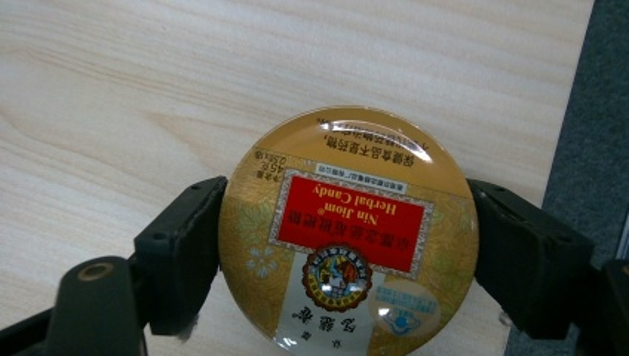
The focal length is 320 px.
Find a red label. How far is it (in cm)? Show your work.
Pixel: (333, 212)
Endpoints: (286, 207), (415, 239)
Apparent span = sqrt((415 - 286)**2 + (239 - 207)**2) = 133 px
Physical span ~ 3.1 cm
Depth = focal length * physical span / apparent span = 320 * 3.1 / 133 = 7.5 cm
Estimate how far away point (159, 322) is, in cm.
6.5
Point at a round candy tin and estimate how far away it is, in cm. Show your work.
Pixel: (347, 230)
Endpoints: (220, 230), (476, 230)
Apparent span = 476 - 220 = 256 px
Physical span ~ 6.0 cm
Depth = focal length * physical span / apparent span = 320 * 6.0 / 256 = 7.5 cm
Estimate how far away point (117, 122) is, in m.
0.115
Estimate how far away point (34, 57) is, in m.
0.117
